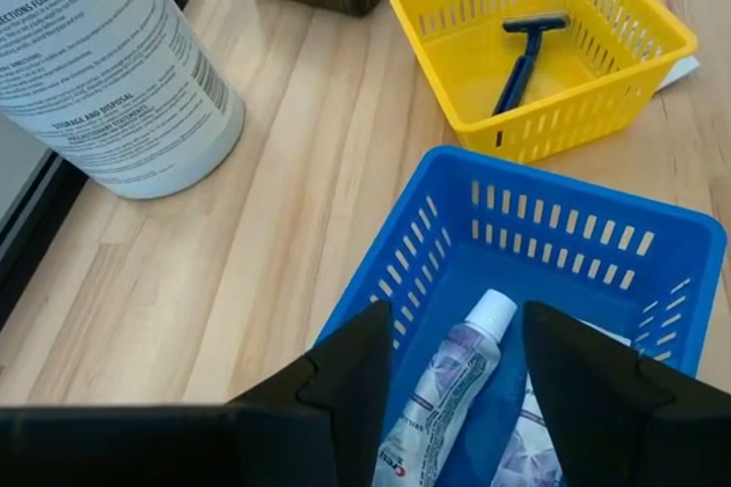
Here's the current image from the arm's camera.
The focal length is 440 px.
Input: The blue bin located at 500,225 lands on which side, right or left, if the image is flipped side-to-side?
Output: Left
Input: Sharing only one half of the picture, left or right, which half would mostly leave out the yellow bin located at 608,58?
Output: Left
